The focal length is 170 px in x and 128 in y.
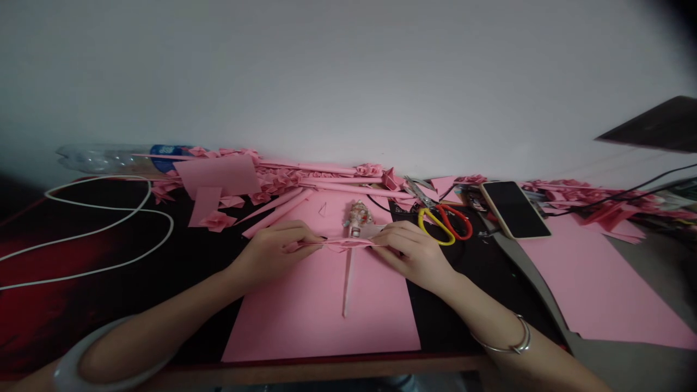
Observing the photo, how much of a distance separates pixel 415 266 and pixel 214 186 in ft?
1.13

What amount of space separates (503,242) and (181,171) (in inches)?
23.84

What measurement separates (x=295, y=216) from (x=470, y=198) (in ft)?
1.31

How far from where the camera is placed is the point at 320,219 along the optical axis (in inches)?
12.20

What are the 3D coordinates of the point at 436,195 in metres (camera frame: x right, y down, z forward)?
(0.204, -0.002, 0.398)

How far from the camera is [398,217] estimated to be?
345 mm

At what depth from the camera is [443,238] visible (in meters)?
0.33

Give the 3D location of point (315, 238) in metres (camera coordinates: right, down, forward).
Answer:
(-0.043, 0.071, 0.220)

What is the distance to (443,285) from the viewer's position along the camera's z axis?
0.20 metres

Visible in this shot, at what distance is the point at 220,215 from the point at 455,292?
34.9cm

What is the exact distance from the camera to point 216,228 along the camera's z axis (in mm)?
264

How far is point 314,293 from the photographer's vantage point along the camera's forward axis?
0.755ft

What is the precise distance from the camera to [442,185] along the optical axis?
416 mm

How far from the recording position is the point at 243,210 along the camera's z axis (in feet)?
1.02

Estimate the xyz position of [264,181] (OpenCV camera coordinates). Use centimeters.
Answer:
(-14.5, -3.5, 29.8)

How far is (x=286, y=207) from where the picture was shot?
1.016 feet

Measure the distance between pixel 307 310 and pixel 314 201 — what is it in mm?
212
